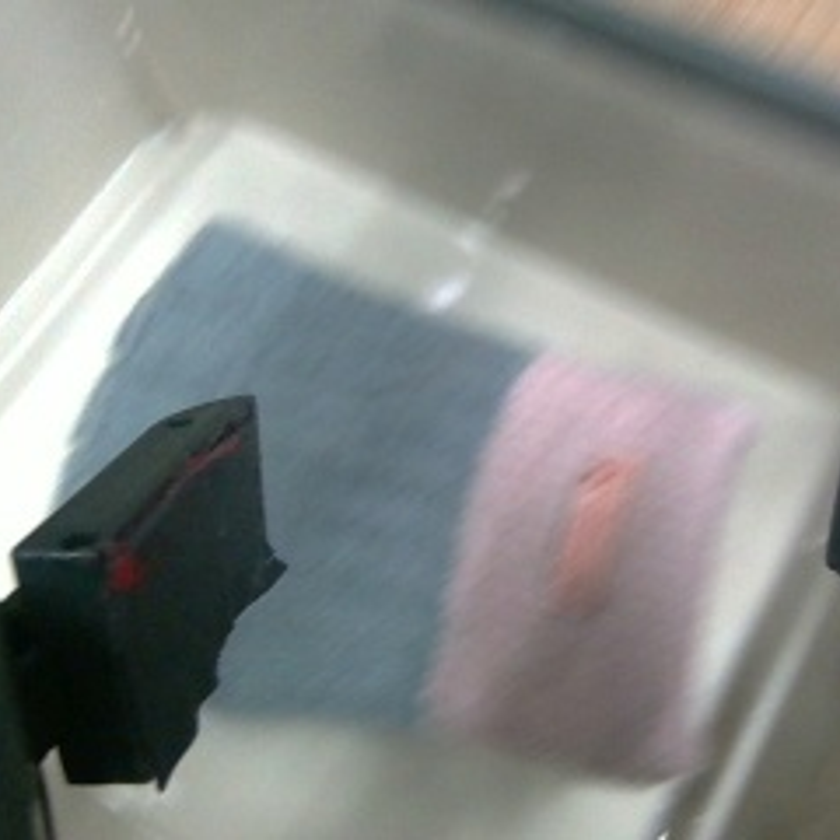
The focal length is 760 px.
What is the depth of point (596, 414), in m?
0.157
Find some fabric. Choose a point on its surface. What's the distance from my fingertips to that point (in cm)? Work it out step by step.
Where the fingertips would meet: pixel (544, 471), depth: about 11.4 cm
Fabric: pixel (565, 670), depth: about 14.3 cm
Forward = object depth - fingertip depth = 14.3 - 11.4 = 2.9 cm
Right of the fingertips: about 0.6 cm
Down from the fingertips: about 3.9 cm
Straight-line distance = sqrt(forward^2 + right^2 + down^2) = sqrt(2.9^2 + 0.6^2 + 3.9^2) = 4.9 cm
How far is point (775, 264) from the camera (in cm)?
16.5
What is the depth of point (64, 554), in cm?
6.3
